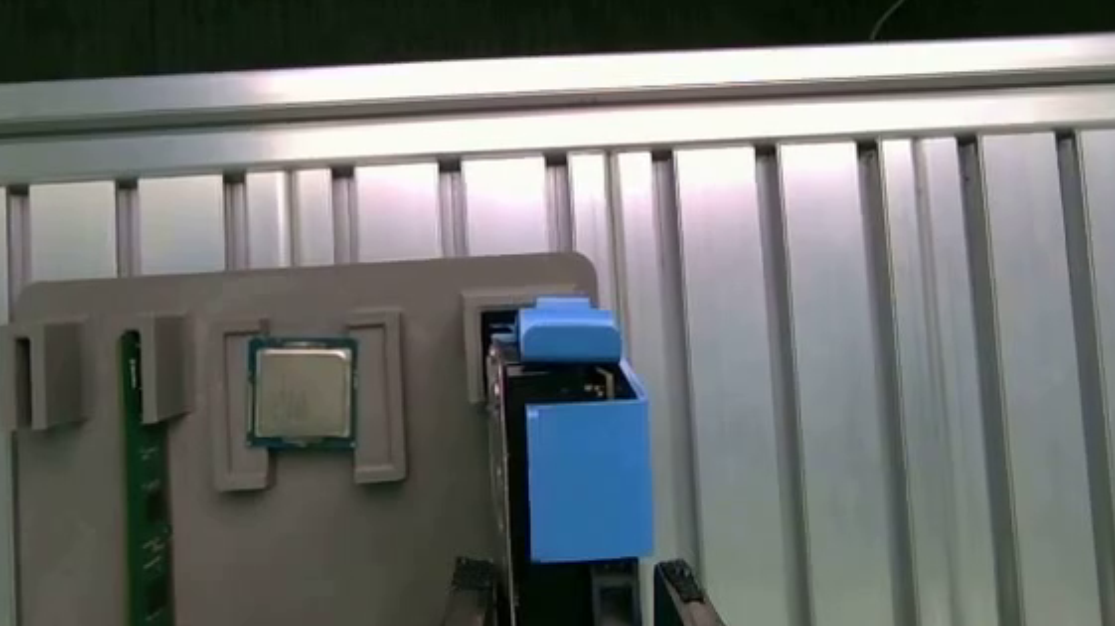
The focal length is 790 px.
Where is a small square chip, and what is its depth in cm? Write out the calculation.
Pixel: (301, 376)
Opposite edges: (302, 338), (302, 448)
Span in pixels = 448 - 338 = 110 px
Real span ≈ 3.7 cm
Distance from the camera = focal length · real span / span in pixels = 790 · 3.7 / 110 = 26.6 cm
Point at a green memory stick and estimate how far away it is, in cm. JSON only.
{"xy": [152, 609], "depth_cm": 25.6}
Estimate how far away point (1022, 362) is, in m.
0.295
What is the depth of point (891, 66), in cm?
29.8
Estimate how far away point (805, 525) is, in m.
0.287
